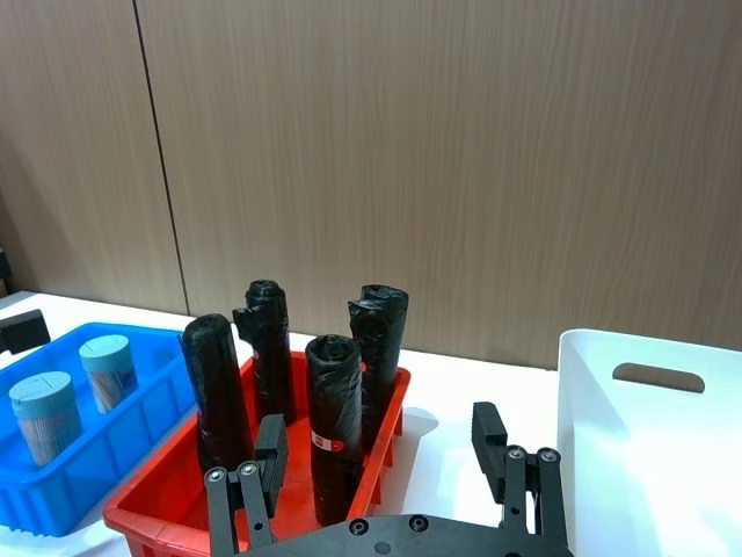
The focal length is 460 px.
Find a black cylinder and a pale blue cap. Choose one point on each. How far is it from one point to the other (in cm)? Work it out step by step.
Black cylinder: pixel (333, 356), depth ≈ 34.2 cm
Pale blue cap: pixel (42, 395), depth ≈ 40.2 cm
Difference in the image plane ≈ 26.7 cm
Depth difference = 40.2 - 34.2 = 6.0 cm
Distance = sqrt(difference in the image plane^2 + depth difference^2) = sqrt(26.7^2 + 6.0^2) = 27.4 cm
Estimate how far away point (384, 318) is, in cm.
42.2
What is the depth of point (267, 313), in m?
0.450
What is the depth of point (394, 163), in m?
0.572
